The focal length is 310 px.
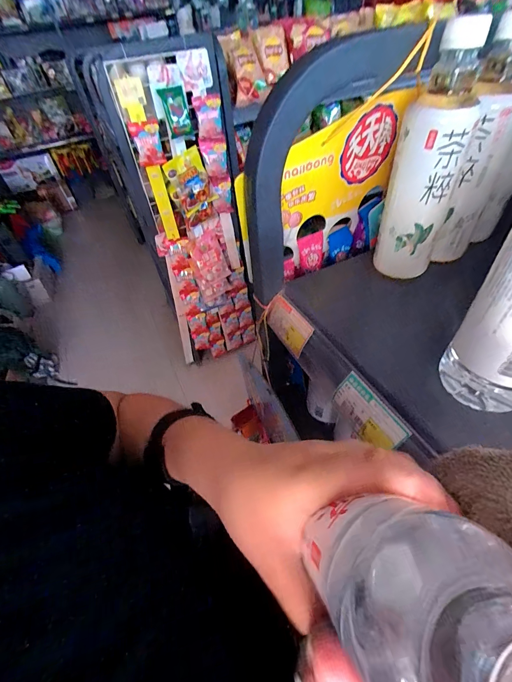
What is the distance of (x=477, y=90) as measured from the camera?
27.4 centimetres

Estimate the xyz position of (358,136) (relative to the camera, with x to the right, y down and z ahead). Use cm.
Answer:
(10.8, -21.5, 32.3)

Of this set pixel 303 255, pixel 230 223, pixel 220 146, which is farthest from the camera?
pixel 230 223

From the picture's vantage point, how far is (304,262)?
0.41m

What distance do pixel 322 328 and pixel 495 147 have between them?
23.3 cm

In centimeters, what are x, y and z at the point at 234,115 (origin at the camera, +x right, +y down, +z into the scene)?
(-7.8, -82.5, 112.7)

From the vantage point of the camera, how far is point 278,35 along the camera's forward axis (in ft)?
3.99

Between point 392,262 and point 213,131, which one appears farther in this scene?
point 213,131

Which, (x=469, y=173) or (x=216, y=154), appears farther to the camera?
(x=216, y=154)

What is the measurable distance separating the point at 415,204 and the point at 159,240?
1196 mm

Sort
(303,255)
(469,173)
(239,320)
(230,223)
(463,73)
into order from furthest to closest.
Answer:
1. (239,320)
2. (230,223)
3. (303,255)
4. (469,173)
5. (463,73)

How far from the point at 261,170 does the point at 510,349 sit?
0.23 m

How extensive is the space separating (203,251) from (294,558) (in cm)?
134.1

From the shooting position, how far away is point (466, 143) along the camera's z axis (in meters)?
0.27

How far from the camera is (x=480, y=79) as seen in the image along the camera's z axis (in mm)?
268

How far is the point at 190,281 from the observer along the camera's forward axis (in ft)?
4.79

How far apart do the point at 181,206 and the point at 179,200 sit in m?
0.03

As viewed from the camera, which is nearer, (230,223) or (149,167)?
(149,167)

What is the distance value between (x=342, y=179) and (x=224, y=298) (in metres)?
1.29

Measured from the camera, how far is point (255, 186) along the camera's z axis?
0.28 meters

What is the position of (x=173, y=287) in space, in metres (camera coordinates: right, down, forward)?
(-0.403, -0.262, 1.503)

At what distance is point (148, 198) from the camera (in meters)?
1.27

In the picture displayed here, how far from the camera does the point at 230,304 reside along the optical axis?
1.66 m
